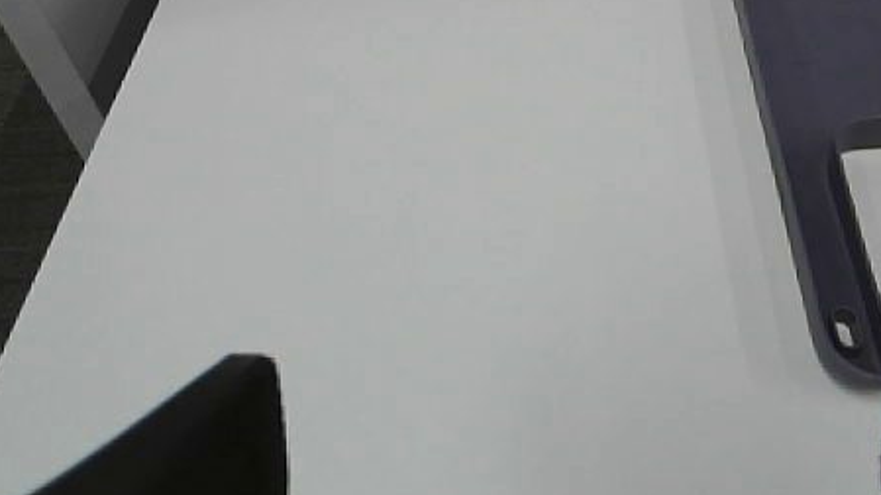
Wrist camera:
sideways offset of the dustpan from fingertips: Right: 14 centimetres.
